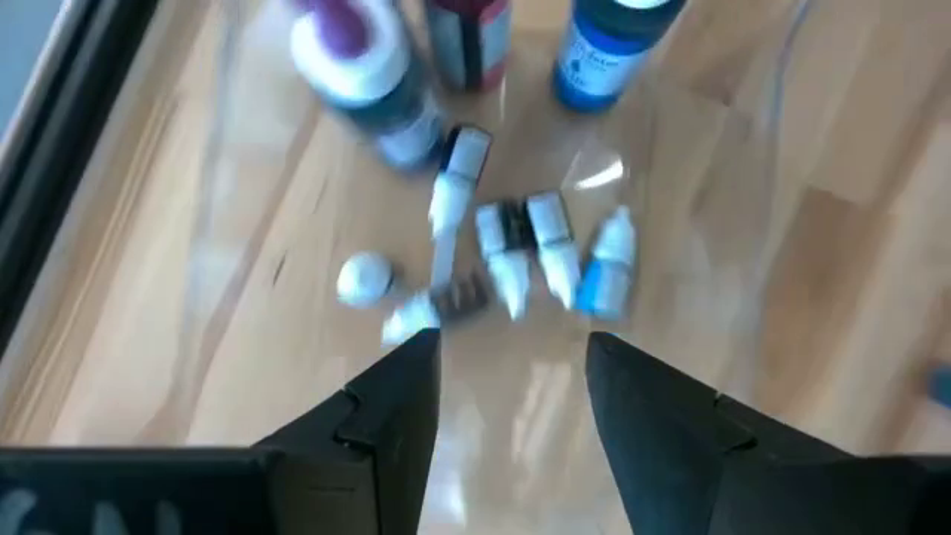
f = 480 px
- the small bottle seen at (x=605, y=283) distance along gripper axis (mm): 95
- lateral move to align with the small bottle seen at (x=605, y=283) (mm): right: 43
